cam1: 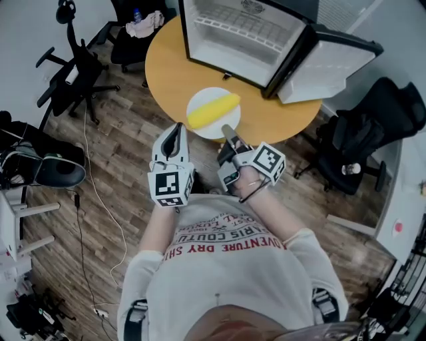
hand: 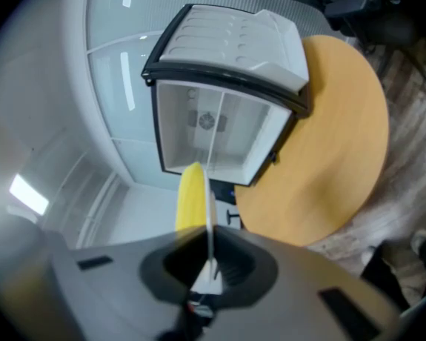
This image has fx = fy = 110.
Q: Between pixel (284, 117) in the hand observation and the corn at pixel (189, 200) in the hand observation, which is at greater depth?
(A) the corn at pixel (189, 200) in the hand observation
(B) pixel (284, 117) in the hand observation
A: B
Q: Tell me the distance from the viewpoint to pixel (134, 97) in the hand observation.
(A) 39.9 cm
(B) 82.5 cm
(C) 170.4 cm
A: B
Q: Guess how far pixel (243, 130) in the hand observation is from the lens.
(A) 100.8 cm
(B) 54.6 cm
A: B
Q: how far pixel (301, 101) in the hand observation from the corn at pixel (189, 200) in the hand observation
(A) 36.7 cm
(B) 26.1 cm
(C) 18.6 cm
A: A
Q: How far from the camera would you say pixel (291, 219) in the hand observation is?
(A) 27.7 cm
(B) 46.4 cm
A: A
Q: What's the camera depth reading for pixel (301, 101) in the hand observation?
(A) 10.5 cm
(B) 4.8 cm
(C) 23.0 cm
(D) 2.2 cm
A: C
